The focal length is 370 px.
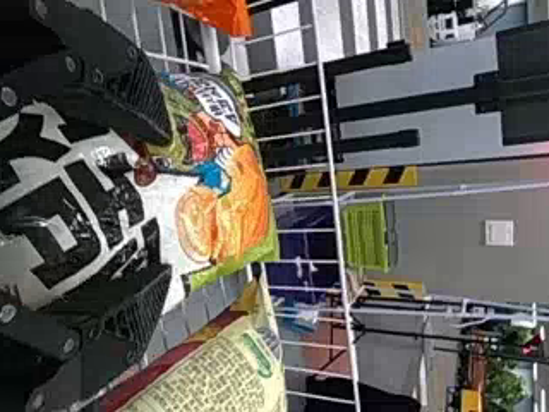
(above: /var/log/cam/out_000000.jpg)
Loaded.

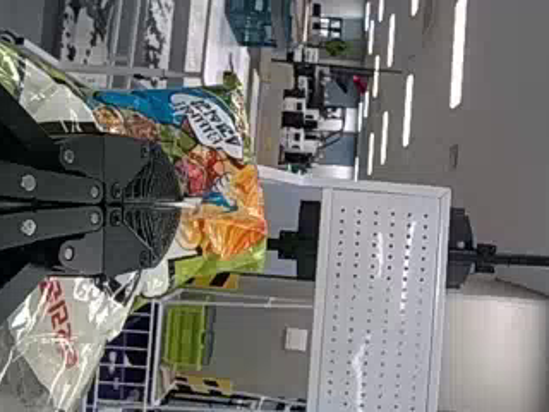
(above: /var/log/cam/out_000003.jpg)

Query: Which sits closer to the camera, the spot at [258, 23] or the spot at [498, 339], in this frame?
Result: the spot at [258, 23]
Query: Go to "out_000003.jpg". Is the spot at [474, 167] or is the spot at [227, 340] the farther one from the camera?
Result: the spot at [474, 167]
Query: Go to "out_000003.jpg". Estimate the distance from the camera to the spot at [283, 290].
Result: 223.2 cm
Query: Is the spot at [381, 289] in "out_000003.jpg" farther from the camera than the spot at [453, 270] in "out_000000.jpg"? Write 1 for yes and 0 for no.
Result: 0
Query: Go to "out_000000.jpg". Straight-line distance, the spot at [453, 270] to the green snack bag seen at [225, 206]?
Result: 187.4 cm
